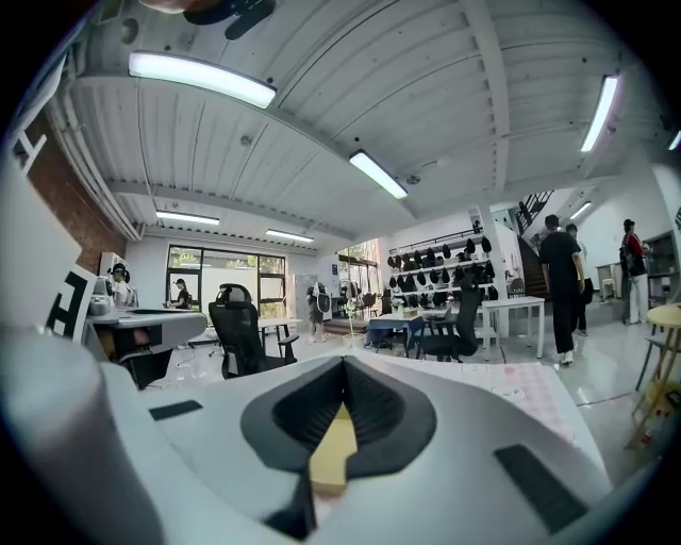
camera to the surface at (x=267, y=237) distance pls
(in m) 4.50
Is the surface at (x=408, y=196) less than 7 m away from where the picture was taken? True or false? True
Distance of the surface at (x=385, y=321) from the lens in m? 2.30
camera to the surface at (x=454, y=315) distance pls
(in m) 1.84
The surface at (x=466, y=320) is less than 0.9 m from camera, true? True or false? False
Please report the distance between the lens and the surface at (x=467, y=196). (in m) 2.73
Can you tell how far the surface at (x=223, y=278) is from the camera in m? 3.90
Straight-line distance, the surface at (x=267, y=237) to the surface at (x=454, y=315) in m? 4.88
